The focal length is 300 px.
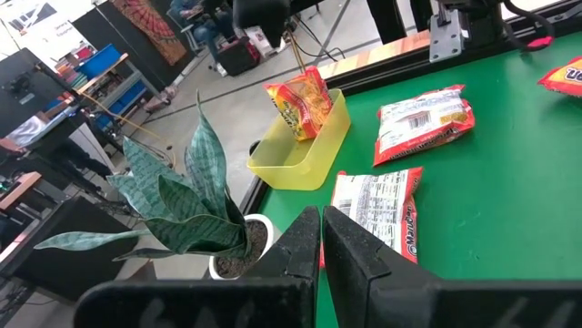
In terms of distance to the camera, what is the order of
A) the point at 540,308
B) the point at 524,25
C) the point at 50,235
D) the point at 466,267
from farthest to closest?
the point at 50,235 → the point at 524,25 → the point at 466,267 → the point at 540,308

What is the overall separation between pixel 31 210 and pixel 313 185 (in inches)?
102.30

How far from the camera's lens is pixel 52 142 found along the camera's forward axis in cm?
246.4

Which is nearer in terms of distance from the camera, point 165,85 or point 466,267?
point 466,267

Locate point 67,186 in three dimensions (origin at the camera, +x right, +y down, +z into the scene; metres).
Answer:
(-1.837, 0.157, 2.369)

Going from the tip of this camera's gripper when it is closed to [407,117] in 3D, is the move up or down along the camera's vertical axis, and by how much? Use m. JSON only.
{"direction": "up", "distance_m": 0.089}

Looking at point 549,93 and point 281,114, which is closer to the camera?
point 549,93

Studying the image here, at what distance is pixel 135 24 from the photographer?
15.704ft

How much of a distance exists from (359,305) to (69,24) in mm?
5927

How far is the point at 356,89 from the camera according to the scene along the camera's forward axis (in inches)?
24.03

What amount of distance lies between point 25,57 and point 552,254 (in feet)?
10.799

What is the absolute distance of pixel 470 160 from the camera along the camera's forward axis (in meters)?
0.362

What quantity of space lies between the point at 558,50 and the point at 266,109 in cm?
254.2

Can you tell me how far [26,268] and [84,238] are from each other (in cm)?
209.2

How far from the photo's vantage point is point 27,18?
410.4 centimetres

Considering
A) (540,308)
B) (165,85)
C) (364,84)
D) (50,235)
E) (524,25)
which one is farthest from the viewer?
(165,85)

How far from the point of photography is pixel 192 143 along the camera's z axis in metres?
0.310

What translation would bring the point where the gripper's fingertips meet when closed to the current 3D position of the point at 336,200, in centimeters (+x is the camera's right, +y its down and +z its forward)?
(4.6, 2.5, 27.1)

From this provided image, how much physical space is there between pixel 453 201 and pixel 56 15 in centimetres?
587.6

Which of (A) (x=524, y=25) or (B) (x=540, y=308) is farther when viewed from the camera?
(A) (x=524, y=25)

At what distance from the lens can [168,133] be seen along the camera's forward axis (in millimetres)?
3804

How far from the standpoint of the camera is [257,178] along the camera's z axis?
55.8cm

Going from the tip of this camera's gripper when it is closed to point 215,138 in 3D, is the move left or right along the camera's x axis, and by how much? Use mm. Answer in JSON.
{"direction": "left", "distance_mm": 88}

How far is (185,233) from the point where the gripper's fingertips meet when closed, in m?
0.180

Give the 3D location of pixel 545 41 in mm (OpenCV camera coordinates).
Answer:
(366, -182, 424)

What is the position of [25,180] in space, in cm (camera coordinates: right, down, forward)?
(-181.1, 9.4, 197.0)

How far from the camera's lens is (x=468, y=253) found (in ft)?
0.953
